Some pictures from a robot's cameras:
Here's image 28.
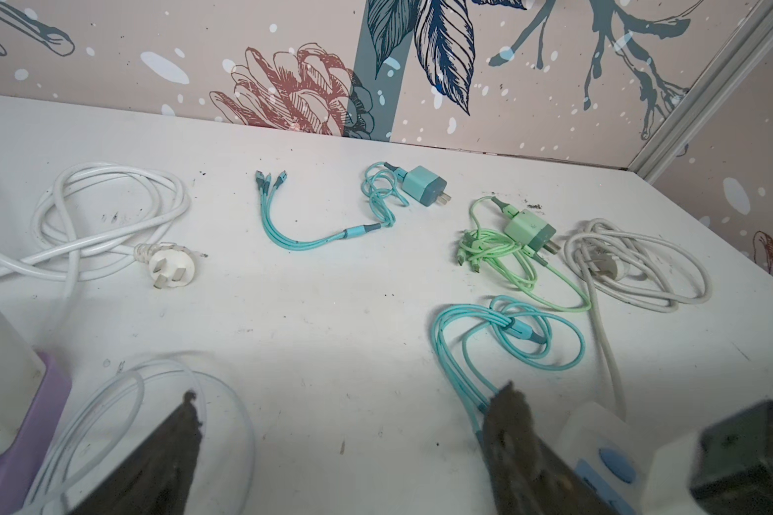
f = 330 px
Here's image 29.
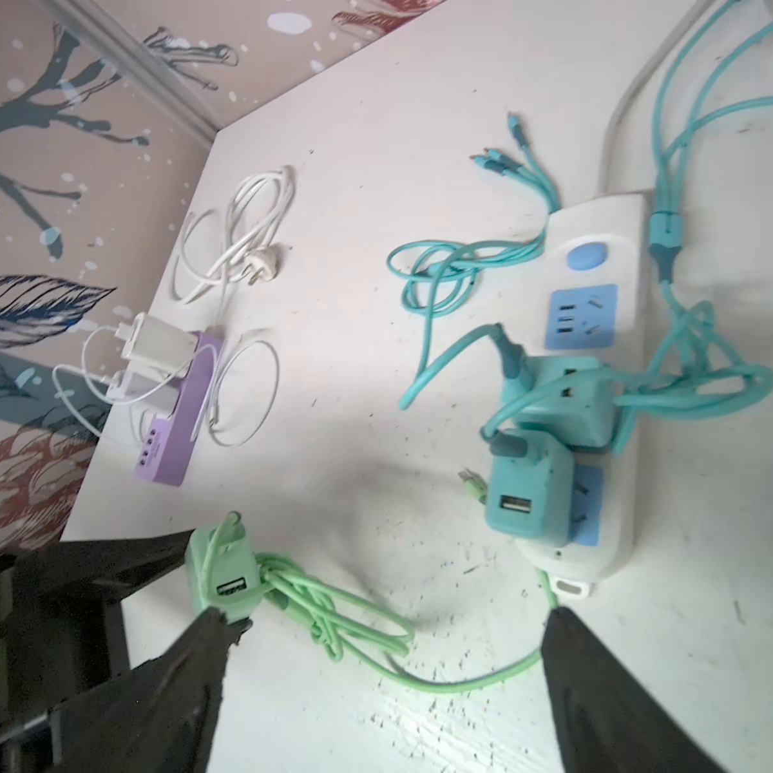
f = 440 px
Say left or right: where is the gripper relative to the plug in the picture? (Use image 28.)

right

